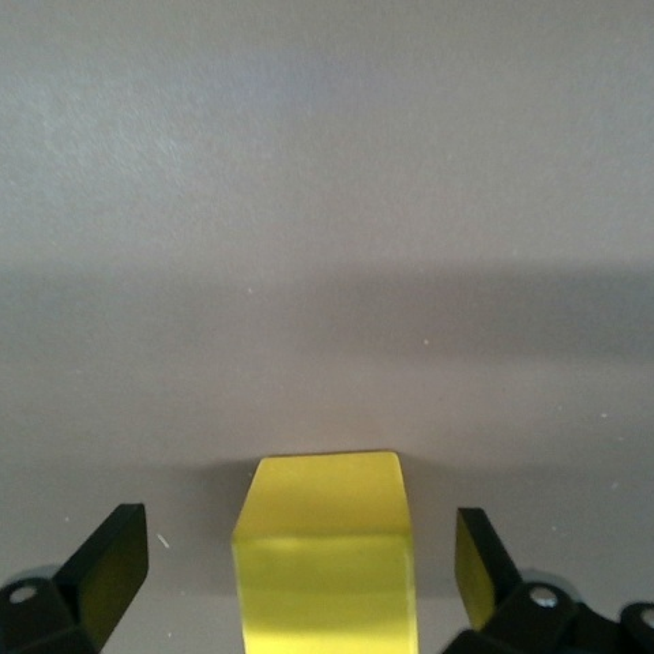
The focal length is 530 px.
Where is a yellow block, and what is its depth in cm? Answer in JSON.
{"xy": [320, 538], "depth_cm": 14.2}
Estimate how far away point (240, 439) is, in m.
0.191
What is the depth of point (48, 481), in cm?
19.8
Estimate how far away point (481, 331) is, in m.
0.177
